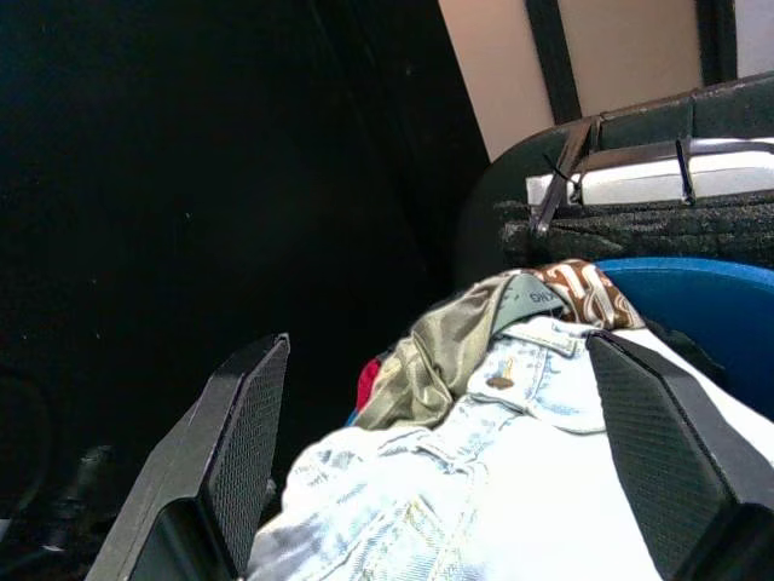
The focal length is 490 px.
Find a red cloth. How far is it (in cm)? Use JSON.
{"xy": [369, 372], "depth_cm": 40.7}
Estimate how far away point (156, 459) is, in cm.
7.4
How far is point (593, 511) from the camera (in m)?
0.221
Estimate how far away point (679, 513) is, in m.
0.079
